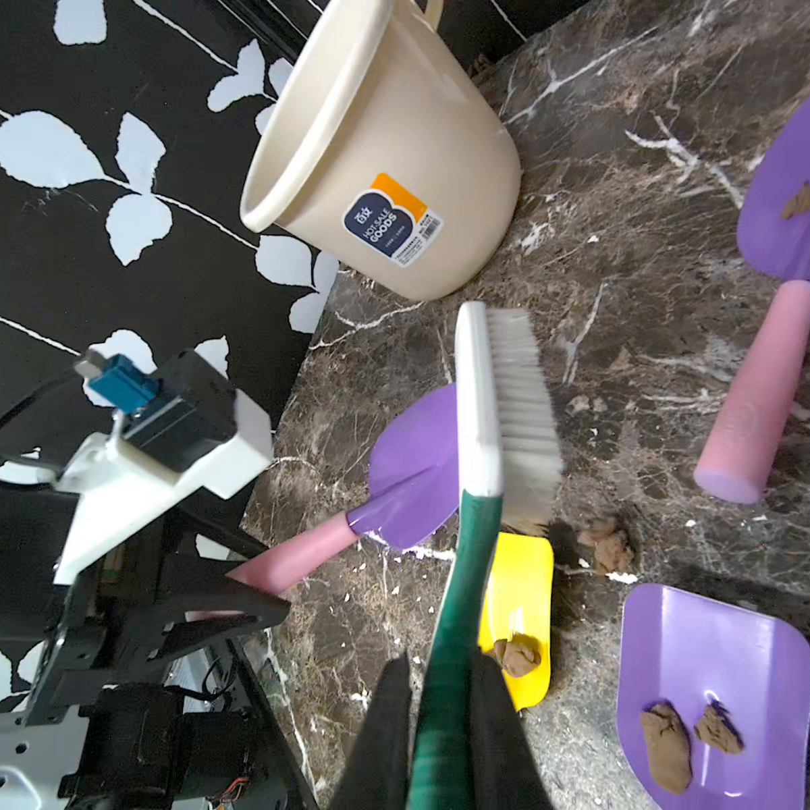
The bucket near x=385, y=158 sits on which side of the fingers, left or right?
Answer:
Left.
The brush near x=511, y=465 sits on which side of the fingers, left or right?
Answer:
Right.
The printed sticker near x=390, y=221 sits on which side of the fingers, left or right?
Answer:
Left.
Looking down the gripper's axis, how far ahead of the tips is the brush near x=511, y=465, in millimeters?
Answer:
31 mm.
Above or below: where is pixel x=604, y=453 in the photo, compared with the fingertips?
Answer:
Above.
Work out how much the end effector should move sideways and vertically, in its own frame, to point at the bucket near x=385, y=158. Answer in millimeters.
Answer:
Left by 38 mm, up by 96 mm.
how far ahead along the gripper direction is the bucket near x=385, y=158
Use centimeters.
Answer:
29.8 cm.
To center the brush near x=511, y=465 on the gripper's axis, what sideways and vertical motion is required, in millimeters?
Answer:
Right by 18 mm, up by 28 mm.
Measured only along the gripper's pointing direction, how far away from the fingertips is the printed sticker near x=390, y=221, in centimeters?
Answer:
31.4 cm.
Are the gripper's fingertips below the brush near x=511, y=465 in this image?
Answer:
Yes.
